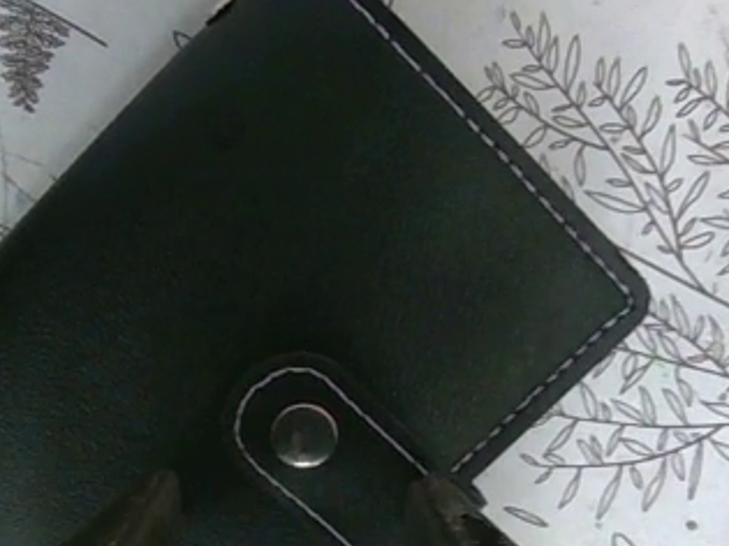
The estimated depth of the snap strap @ x=306, y=431 from the camera is 0.149 m.
From the lens, the card holder @ x=232, y=251 is about 0.151 m away.
Of the spot at pixel x=593, y=470 and the spot at pixel x=163, y=167, the camera is farther from the spot at pixel x=593, y=470.
The direct distance between the card holder @ x=232, y=251 and the snap strap @ x=306, y=431 works out to 0.029 m.
The spot at pixel x=387, y=359 lies at roughly 0.152 m from the camera.
